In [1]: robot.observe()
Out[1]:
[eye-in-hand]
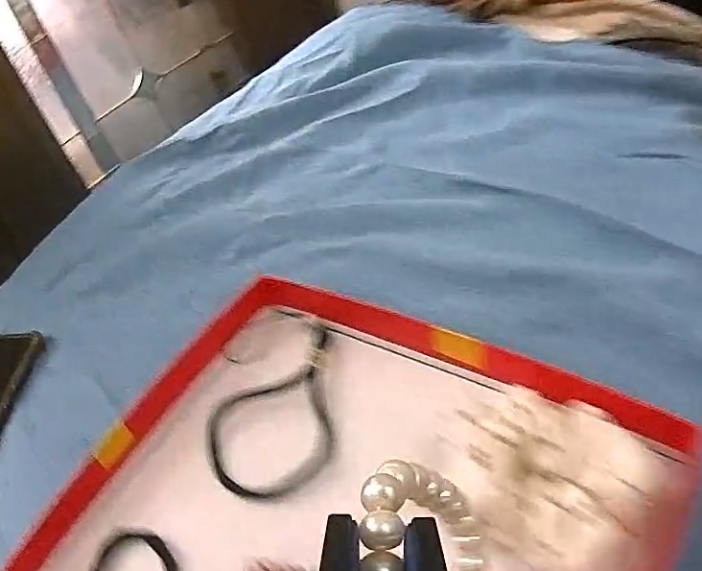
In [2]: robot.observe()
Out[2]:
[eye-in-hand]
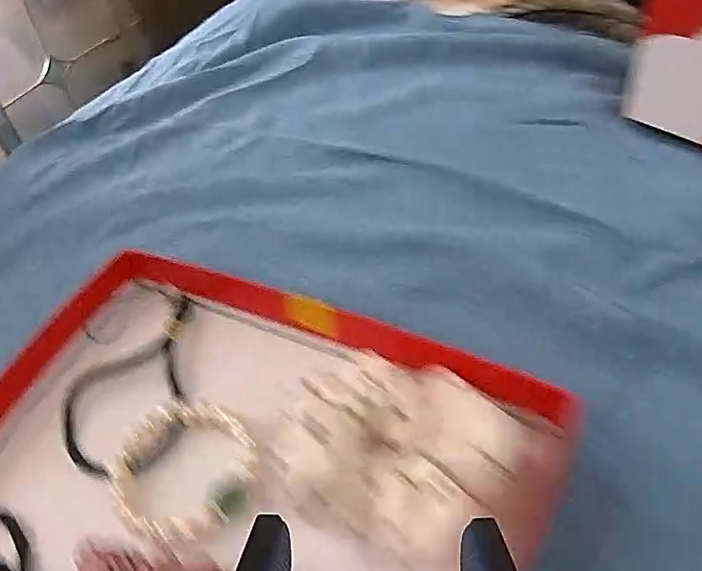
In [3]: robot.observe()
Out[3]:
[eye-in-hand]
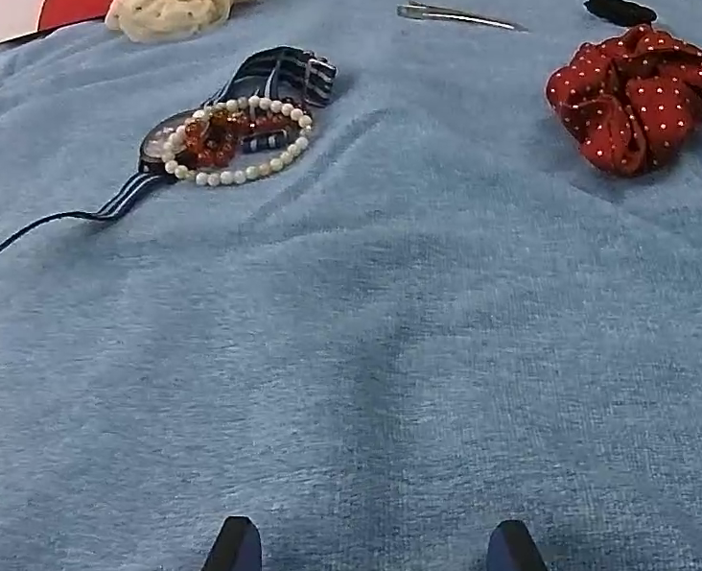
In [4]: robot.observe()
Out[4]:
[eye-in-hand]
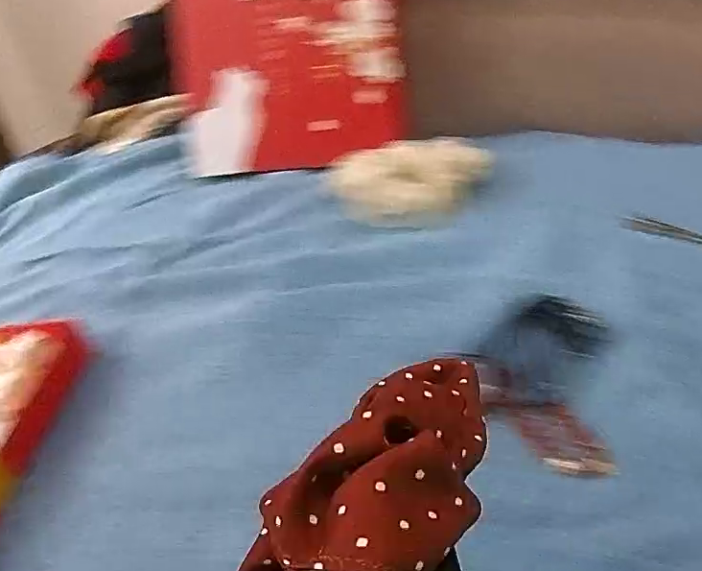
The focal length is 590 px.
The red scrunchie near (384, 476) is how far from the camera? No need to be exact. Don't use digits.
Ten centimetres.
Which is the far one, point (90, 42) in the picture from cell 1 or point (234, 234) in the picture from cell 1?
Point (90, 42) in the picture from cell 1.
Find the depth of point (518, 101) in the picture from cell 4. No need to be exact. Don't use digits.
Fifty-five centimetres.
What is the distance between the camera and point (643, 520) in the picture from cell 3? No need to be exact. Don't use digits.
Twelve centimetres.
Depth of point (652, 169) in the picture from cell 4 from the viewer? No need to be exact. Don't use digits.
Forty-four centimetres.
